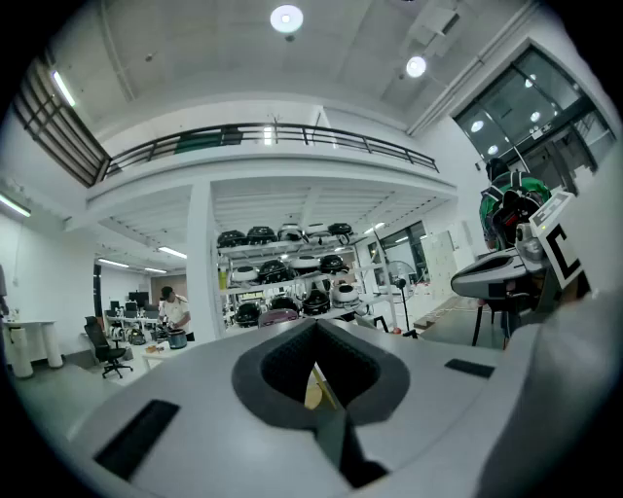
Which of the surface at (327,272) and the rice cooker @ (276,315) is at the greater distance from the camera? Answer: That would be the surface at (327,272).
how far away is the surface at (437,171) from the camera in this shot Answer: Looks like 313.8 cm.
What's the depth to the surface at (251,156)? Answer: Maybe 151.2 cm.
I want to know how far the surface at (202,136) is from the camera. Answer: The surface at (202,136) sits about 167.0 cm away.
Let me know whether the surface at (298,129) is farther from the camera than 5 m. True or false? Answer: false
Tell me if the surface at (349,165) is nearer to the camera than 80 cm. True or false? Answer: false
